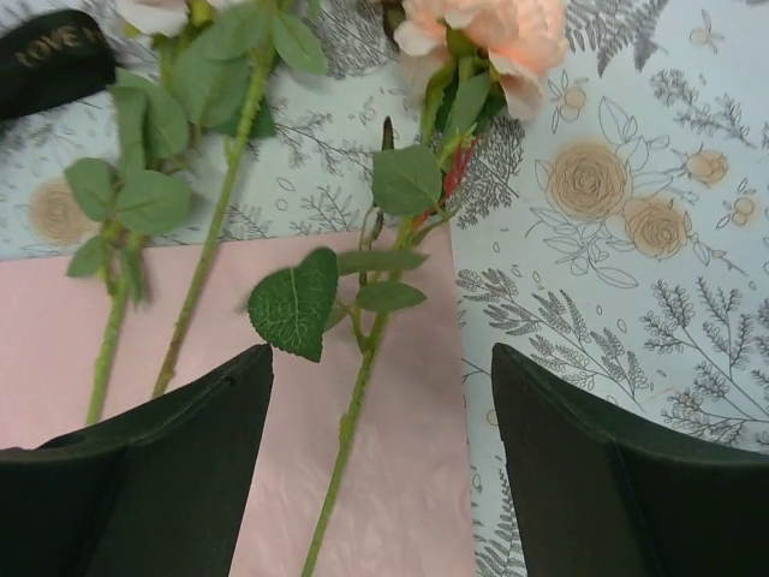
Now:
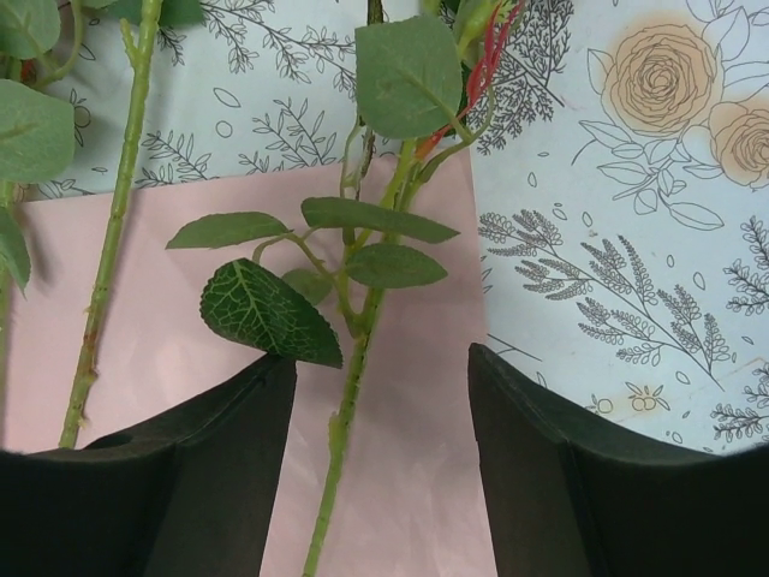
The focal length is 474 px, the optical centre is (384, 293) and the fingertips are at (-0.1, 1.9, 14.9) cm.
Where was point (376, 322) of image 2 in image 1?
[379, 343]
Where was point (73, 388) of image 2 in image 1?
[157, 381]
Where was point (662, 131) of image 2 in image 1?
[590, 217]
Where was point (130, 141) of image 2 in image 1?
[220, 210]
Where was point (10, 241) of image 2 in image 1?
[133, 271]
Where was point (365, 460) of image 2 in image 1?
[367, 454]
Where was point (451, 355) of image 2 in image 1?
[435, 374]
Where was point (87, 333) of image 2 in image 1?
[172, 341]
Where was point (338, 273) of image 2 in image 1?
[353, 306]
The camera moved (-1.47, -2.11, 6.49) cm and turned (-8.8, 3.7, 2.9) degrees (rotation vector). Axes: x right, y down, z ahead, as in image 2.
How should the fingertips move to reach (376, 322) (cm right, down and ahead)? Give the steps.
Match in image 1: (379, 343)
Lens distortion: small
Corrected for the turn = (379, 343) rotated by (8.8, -3.7, -2.9) degrees = (349, 271)
Parallax in y = 271 - 322 = -51 px
Pixels from centre = 271 - 293 = -22 px
Depth = (focal length * move down - pixels from centre * move ahead) / parallax = (474 * (-2.11) - (-22) * 6.49) / (-51) = (-1000.14 - (-142.78)) / (-51) = -857.36 / (-51) = 16.8 cm
Right of the camera = (x - centre x) * depth / focal length = (376 - 384) * 16.8 / 474 = -0.3 cm
Down from the camera = (y - centre y) * depth / focal length = (322 - 293) * 16.8 / 474 = 1.0 cm
Offset = (right, down, depth) - fingertips = (-0.3, 1.0, 16.8) - (-0.1, 1.9, 14.9) = (-0.2, -0.9, 1.9) cm
Between the fingers? no
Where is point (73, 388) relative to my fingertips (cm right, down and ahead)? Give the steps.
Match in image 1: (157, 381)
Lens distortion: small
Corrected for the turn = (157, 381) rotated by (8.8, -3.7, -2.9) degrees = (126, 321)
Parallax in y = 321 - 388 = -67 px
Pixels from centre = 321 - 293 = 28 px
Depth = (focal length * move down - pixels from centre * move ahead) / parallax = (474 * (-2.11) - 28 * 6.49) / (-67) = (-1000.14 - 181.72) / (-67) = -1181.86 / (-67) = 17.6 cm
Right of the camera ≈ -11.7 cm
Down from the camera ≈ 3.6 cm
Offset = (right, down, depth) - fingertips = (-11.7, 3.6, 17.6) - (-0.1, 1.9, 14.9) = (-11.6, 1.7, 2.7) cm
Between the fingers? no
